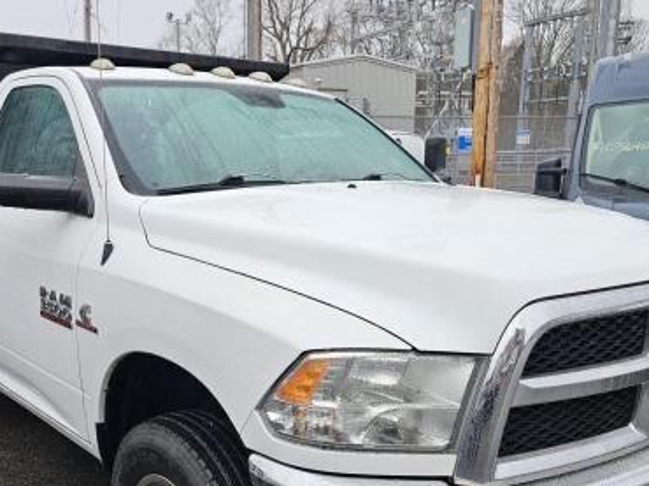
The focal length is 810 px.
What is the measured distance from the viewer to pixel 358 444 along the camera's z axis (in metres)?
1.91

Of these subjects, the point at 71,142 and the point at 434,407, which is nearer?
the point at 434,407

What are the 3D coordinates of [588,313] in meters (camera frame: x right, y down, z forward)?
(0.64, 0.17, 2.02)

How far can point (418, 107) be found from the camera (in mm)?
37301

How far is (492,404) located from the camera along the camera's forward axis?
1.87 metres

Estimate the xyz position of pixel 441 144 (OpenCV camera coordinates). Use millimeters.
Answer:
(650, -547, 4705)

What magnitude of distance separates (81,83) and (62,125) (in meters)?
0.19

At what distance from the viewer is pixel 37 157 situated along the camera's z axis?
3.46 metres

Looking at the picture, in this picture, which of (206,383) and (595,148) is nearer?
(206,383)

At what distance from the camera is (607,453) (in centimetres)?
215

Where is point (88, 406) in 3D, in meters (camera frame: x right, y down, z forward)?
(-0.85, 0.59, 2.86)

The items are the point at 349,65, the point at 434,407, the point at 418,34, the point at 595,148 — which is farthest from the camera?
the point at 418,34

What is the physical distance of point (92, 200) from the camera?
2879 millimetres

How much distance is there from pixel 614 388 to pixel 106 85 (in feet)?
7.30

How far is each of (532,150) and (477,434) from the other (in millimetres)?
25368

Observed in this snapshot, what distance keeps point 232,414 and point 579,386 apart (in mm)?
878

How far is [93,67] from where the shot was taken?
343 centimetres

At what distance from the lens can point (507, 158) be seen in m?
26.3

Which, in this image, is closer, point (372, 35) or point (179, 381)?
point (179, 381)

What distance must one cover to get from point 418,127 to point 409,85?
345cm

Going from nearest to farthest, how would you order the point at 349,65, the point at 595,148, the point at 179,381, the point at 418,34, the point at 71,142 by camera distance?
the point at 179,381, the point at 71,142, the point at 595,148, the point at 349,65, the point at 418,34

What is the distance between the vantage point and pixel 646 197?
5781 mm

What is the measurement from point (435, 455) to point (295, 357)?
0.40m
